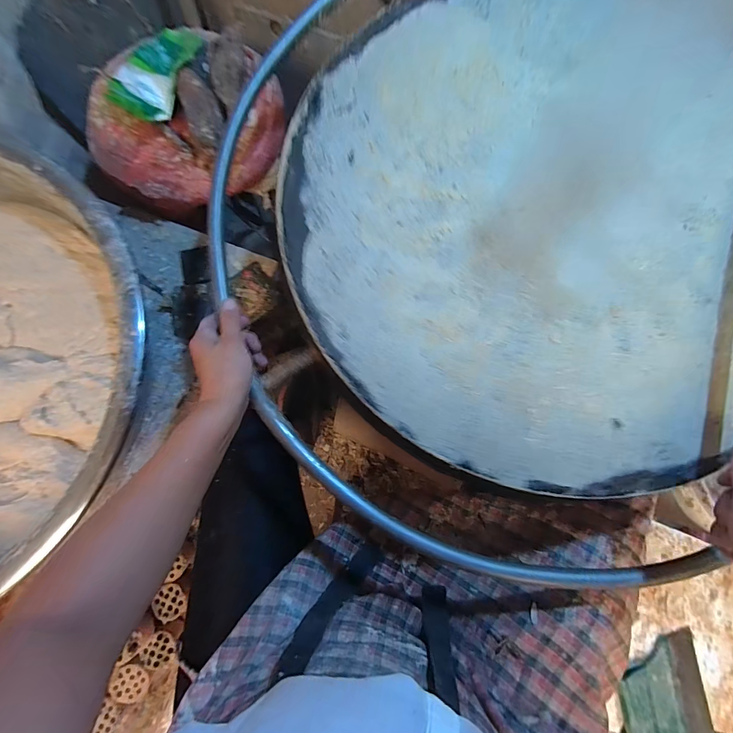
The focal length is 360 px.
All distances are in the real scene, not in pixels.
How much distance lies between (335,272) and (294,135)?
17.6 centimetres

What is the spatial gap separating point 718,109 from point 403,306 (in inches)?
17.98

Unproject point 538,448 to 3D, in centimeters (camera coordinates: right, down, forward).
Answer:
(17.3, 8.2, 36.4)

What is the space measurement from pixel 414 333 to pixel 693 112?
17.23 inches

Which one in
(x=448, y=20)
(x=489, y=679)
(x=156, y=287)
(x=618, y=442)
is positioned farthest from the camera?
(x=156, y=287)

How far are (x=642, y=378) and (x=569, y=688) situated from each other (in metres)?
0.343

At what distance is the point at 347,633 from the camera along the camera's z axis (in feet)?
1.286

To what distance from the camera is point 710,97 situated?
436 millimetres

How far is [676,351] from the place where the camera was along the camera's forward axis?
0.380 m

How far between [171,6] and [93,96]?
0.412 m

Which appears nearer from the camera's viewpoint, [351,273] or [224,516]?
[351,273]

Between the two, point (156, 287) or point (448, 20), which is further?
point (156, 287)

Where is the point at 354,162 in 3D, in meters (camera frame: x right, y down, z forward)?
(-0.014, -0.233, 0.414)

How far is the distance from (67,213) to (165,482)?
1.375 feet

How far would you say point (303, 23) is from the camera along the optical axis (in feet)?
1.553

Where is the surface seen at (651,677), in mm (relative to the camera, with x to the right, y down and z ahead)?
(379, 414, 482)

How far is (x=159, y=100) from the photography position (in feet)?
1.794

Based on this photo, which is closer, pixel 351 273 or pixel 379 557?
pixel 351 273

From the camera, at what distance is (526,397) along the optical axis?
1.219ft

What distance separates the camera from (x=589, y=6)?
461 mm

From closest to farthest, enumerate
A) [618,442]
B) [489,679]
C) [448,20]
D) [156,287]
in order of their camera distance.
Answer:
[618,442] → [489,679] → [448,20] → [156,287]

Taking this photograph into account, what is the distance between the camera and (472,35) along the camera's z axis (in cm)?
44.6

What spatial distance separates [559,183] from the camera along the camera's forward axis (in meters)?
0.411
